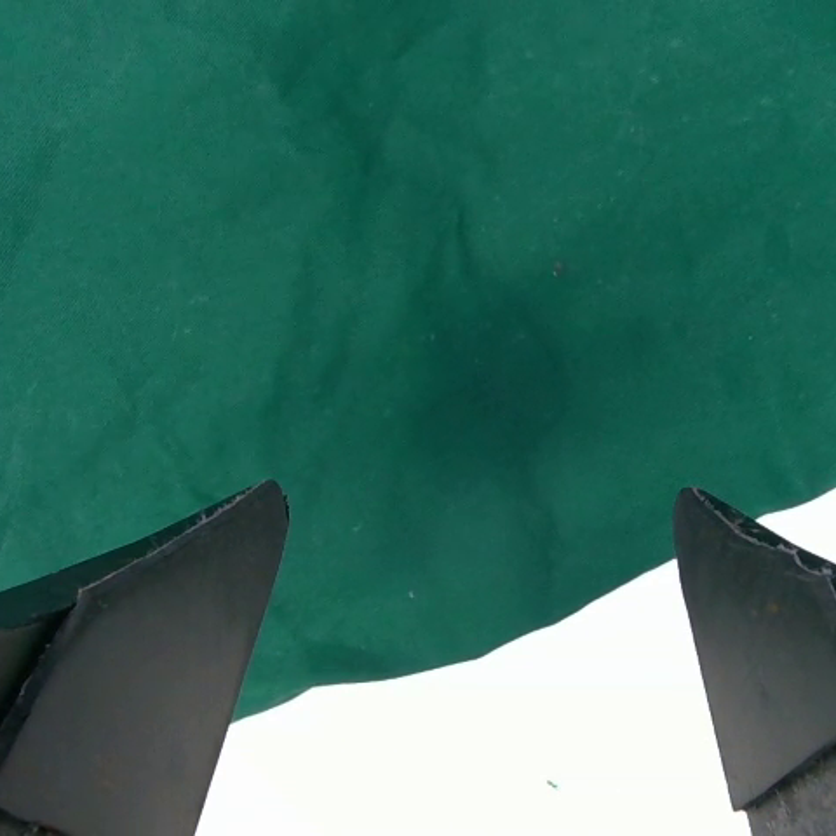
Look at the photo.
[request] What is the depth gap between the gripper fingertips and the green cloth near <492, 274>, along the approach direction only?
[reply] 3.8 in
